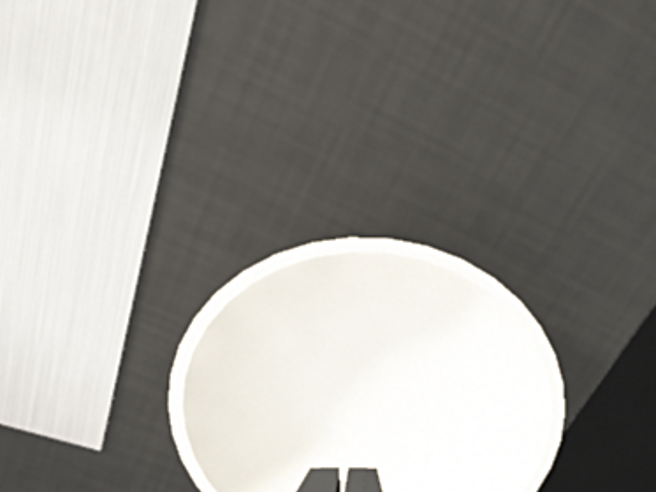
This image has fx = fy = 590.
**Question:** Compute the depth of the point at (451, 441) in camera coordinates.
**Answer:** 164mm

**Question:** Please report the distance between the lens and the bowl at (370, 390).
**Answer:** 164mm

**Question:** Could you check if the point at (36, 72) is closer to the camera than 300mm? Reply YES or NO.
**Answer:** YES

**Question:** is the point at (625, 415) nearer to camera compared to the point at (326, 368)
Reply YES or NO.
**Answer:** NO

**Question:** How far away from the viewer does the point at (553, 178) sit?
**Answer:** 142mm

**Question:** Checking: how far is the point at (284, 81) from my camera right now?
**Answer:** 143mm

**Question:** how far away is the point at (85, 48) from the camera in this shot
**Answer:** 145mm

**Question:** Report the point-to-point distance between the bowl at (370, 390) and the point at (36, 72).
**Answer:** 114mm

